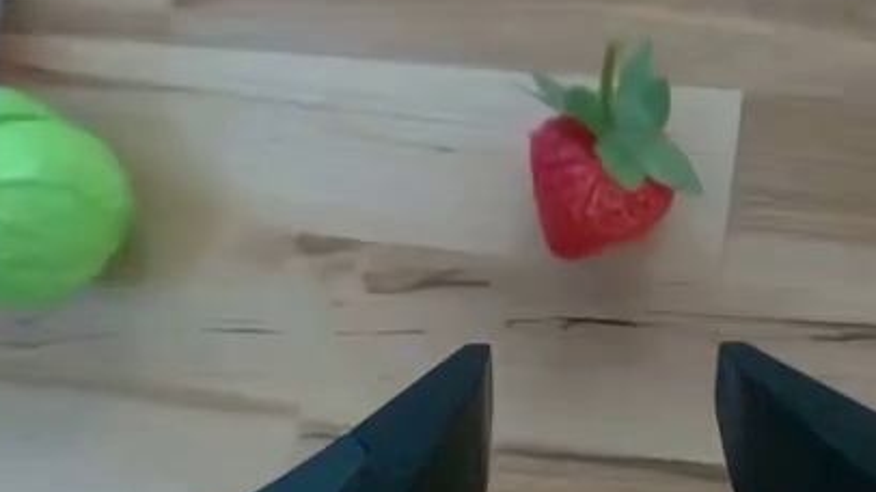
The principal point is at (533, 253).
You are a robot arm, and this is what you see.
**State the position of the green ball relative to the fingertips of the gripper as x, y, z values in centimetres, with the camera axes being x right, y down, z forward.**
(-12.6, -3.1, 3.8)

